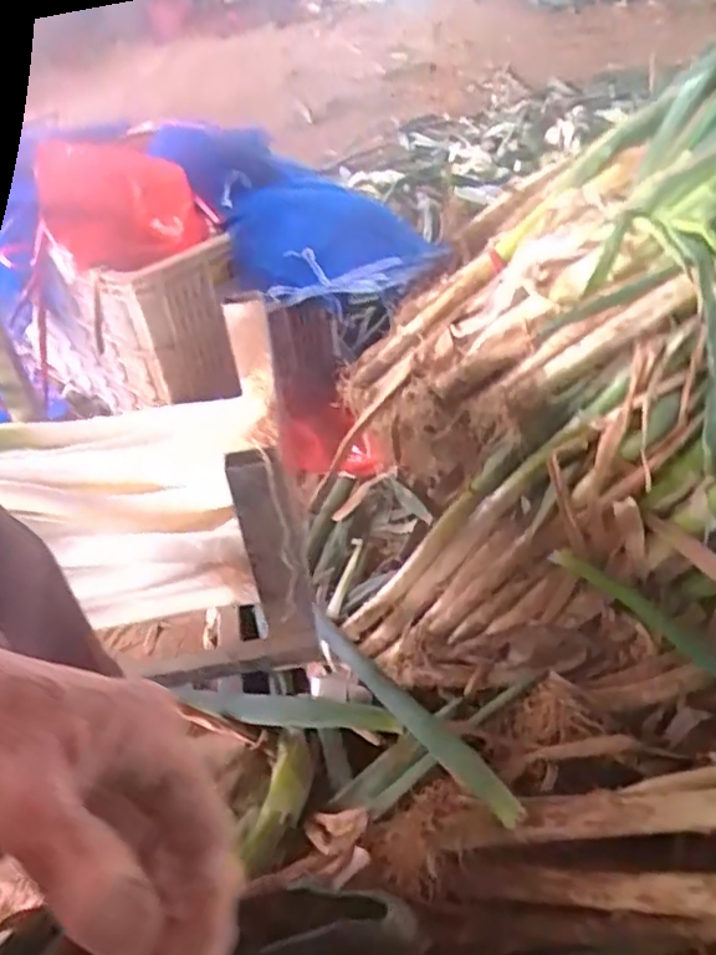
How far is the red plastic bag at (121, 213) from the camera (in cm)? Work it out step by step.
Endpoints: (41, 216), (203, 216)
True size ≈ 22.1 cm
Apparent size = 203 − 41 = 162 px
Focal length ≈ 730 px
Distance = focal length × true size ÷ apparent size = 730 × 22.1 ÷ 162 = 99.6 cm
